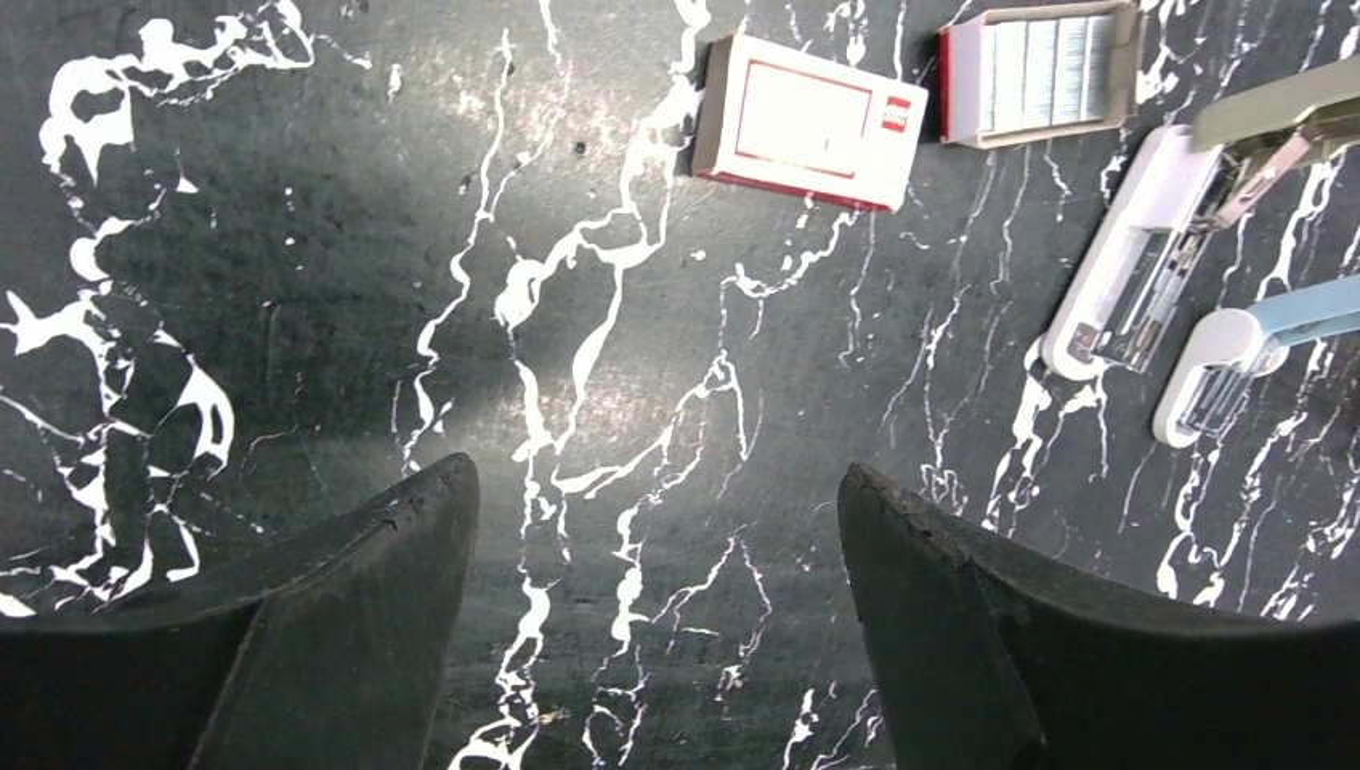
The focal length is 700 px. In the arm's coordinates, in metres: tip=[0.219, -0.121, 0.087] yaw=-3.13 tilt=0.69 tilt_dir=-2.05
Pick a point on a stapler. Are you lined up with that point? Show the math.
Stapler: pixel (1206, 167)
Where the gripper would land if lowered vertically: (571, 386)
Gap right in the image ≈ 0.235 m
Gap up in the image ≈ 0.068 m
Image right, in the arm's axes = (cos(yaw), sin(yaw)) = (cos(-3.13), sin(-3.13)) = (-1.000, -0.012)
Image up, in the arm's axes = (-sin(yaw), cos(yaw)) = (0.012, -1.000)
Move = gap right · image right + gap up · image up = 0.235 · (-1.000, -0.012) + 0.068 · (0.012, -1.000) = (-0.234, -0.071) m
Target = tip + move = (0.219, -0.121) + (-0.234, -0.071) = (-0.015, -0.192) m
Distance to move = √((-0.234)² + (-0.071)²) = 0.245 m
Lined up (within 0.02 m)? 0.245 ≥ 0.02, so no
